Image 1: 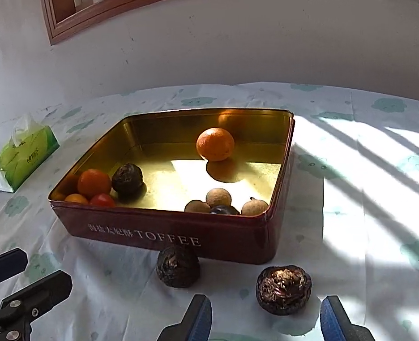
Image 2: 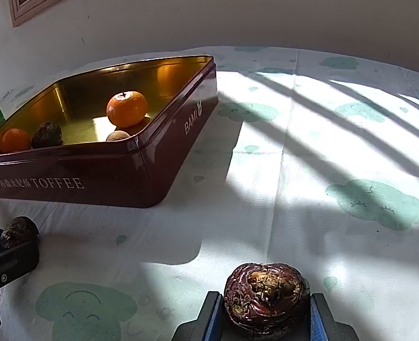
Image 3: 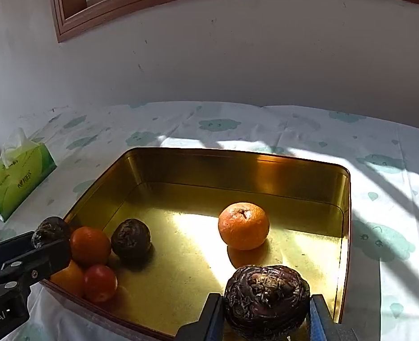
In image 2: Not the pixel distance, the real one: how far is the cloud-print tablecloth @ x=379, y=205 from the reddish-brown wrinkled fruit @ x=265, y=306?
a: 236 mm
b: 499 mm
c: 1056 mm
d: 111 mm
d
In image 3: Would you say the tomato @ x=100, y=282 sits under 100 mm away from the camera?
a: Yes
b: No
b
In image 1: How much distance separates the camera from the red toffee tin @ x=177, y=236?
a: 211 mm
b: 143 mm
a
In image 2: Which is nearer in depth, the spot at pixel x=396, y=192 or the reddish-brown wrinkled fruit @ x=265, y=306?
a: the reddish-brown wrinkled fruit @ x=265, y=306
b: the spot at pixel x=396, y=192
a
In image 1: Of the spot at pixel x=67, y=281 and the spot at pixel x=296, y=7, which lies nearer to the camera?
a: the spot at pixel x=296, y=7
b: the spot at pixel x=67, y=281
b
